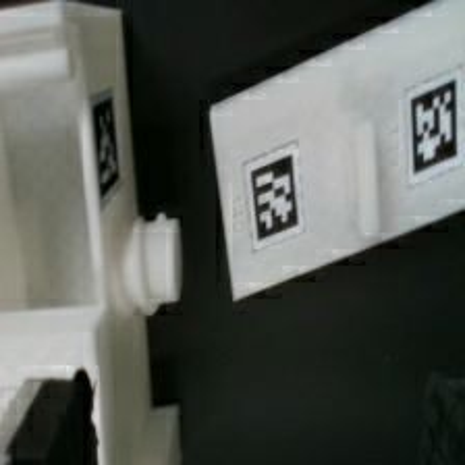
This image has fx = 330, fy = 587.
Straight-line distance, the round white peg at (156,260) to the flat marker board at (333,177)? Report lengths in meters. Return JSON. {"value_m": 0.08}
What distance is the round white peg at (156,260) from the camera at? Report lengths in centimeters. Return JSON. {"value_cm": 13}
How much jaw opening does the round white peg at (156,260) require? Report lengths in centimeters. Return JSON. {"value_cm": 2}
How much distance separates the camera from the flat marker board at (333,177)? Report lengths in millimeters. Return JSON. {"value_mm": 154}
